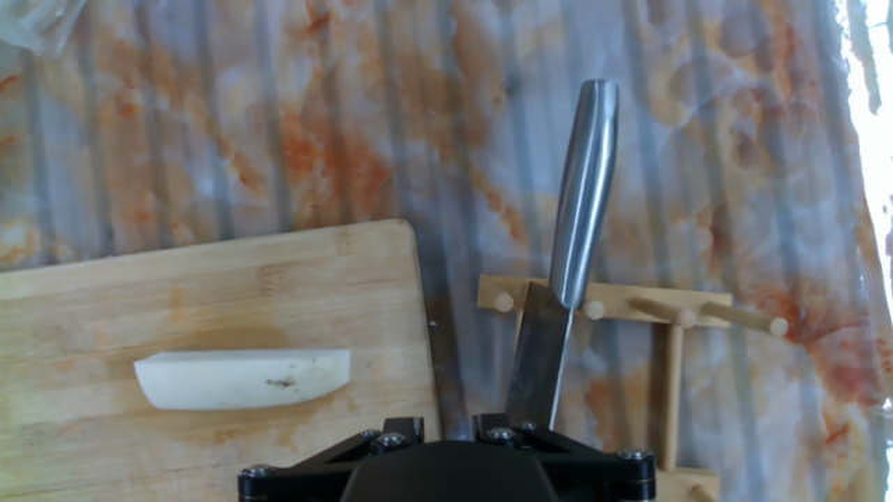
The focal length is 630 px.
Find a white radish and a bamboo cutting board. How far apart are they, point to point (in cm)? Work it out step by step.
White radish: at (215, 378), depth: about 36.6 cm
Bamboo cutting board: at (304, 290), depth: about 39.9 cm
Gap across the image: about 6.6 cm
Depth gap = 39.9 - 36.6 = 3.3 cm
Distance = sqrt(gap across the image^2 + depth gap^2) = sqrt(6.6^2 + 3.3^2) = 7.4 cm
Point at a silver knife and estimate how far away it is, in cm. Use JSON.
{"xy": [553, 301], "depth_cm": 33.0}
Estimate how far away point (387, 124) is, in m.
0.416
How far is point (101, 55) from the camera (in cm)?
42.2
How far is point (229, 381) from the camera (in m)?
0.366
